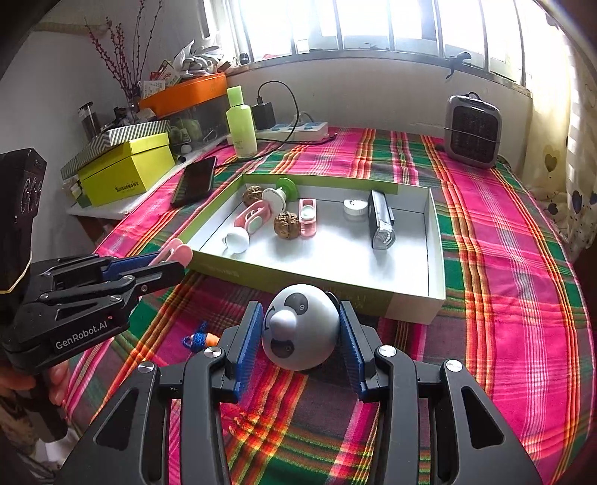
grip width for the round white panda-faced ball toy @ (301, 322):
1.5 in
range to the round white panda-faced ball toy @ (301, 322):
4.1 in
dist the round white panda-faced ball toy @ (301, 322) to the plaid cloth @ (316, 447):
3.5 in
